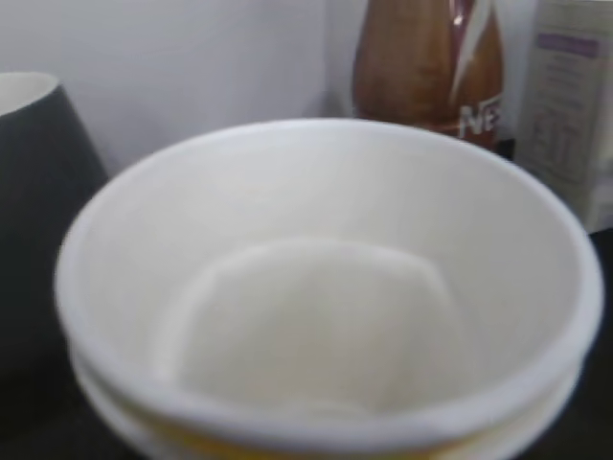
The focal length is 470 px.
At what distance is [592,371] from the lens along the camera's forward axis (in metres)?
0.134

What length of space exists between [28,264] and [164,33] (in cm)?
12.8

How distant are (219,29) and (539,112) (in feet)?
0.482

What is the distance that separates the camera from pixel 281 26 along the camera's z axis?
0.745ft

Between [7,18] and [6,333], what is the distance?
0.466 feet

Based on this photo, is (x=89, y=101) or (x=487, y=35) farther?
(x=89, y=101)

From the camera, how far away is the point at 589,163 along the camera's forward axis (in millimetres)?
179

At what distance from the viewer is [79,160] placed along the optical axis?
0.161 m

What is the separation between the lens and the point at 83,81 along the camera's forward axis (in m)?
0.221

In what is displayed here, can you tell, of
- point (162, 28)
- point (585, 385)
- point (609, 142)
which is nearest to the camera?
point (585, 385)

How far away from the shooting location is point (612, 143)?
17.0 centimetres

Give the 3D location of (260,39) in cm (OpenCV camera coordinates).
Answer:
(-2.2, -8.4, 22.8)

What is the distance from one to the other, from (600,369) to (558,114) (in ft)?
0.330

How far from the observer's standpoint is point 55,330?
147 millimetres

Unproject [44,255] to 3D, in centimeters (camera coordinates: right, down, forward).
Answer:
(-7.8, 1.2, 14.2)

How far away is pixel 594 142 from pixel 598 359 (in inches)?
3.18

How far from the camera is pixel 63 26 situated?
209 mm

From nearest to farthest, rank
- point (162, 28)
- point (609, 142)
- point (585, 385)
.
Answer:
point (585, 385), point (609, 142), point (162, 28)

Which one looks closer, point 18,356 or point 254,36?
point 18,356

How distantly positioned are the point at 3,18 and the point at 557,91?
0.759ft

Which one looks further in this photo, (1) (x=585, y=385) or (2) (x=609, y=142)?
(2) (x=609, y=142)

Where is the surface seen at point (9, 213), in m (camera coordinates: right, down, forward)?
(-0.083, 0.000, 0.132)

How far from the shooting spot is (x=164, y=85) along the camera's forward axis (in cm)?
22.9
